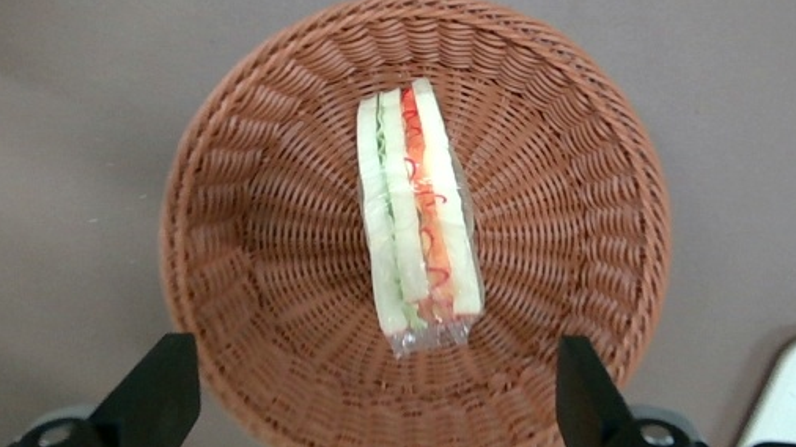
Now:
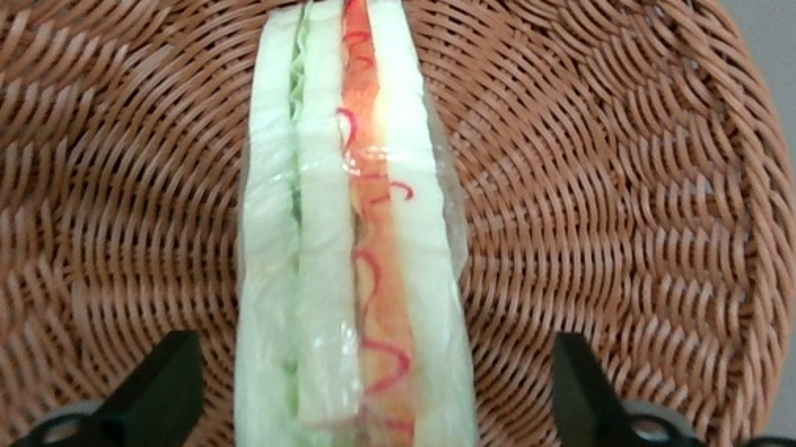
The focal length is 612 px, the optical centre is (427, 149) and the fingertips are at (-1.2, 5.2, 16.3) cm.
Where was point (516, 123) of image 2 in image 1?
[506, 152]
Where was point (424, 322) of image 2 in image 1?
[455, 257]
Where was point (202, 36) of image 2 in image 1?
[320, 115]
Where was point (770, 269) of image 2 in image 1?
[652, 229]
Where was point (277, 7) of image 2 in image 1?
[362, 95]
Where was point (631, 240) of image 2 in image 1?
[583, 216]
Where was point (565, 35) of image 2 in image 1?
[531, 97]
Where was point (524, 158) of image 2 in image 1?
[511, 172]
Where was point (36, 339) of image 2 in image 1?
[240, 293]
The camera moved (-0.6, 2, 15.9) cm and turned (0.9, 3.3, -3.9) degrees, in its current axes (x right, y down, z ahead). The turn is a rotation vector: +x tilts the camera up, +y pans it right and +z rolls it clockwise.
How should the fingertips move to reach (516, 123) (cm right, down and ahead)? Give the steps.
Same point in image 1: (506, 152)
Lens distortion: small
With the camera's turn undone = (506, 152) rotated by (-0.9, -3.3, 3.9) degrees = (470, 166)
Parallax in x = 470 - 516 = -46 px
Pixels from centre = 470 - 427 = 43 px
Depth = (focal length * move right - pixels from centre * move ahead) / parallax = (612 * (-0.6) - 43 * 15.9) / (-46) = (-367.2 - 683.7) / (-46) = -1050.9 / (-46) = 22.8 cm
Right of the camera = (x - centre x) * depth / focal length = (516 - 427) * 22.8 / 612 = 3.3 cm
Down from the camera = (y - centre y) * depth / focal length = (123 - 149) * 22.8 / 612 = -1.0 cm
From the fingertips = (right, down, depth) - fingertips = (3.3, -1.0, 22.8) - (-1.2, 5.2, 16.3) = (4.5, -6.2, 6.5) cm
Between the fingers? no
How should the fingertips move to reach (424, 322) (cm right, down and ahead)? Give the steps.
Same point in image 1: (455, 257)
Lens distortion: small
With the camera's turn undone = (455, 257) rotated by (-0.9, -3.3, 3.9) degrees = (412, 267)
Parallax in y = 267 - 322 = -55 px
Pixels from centre = 267 - 149 = 118 px
Depth = (focal length * move down - pixels from centre * move ahead) / parallax = (612 * 2 - 118 * 15.9) / (-55) = (1224 - 1876.2) / (-55) = -652.2 / (-55) = 11.9 cm
Right of the camera = (x - centre x) * depth / focal length = (424 - 427) * 11.9 / 612 = -0.1 cm
Down from the camera = (y - centre y) * depth / focal length = (322 - 149) * 11.9 / 612 = 3.4 cm
From the fingertips = (right, down, depth) - fingertips = (-0.1, 3.4, 11.9) - (-1.2, 5.2, 16.3) = (1.1, -1.8, -4.4) cm
Between the fingers? no
